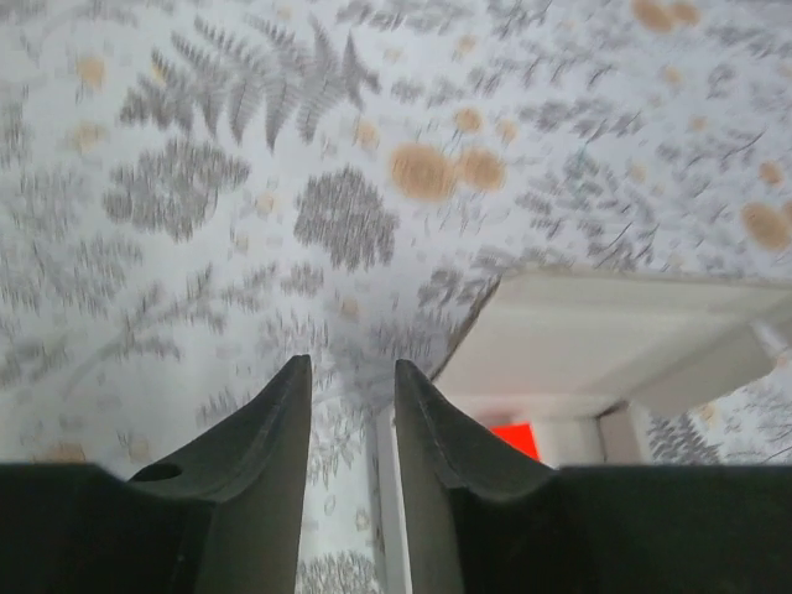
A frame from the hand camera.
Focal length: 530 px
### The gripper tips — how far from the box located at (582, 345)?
100 millimetres

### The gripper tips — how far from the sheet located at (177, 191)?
175 millimetres

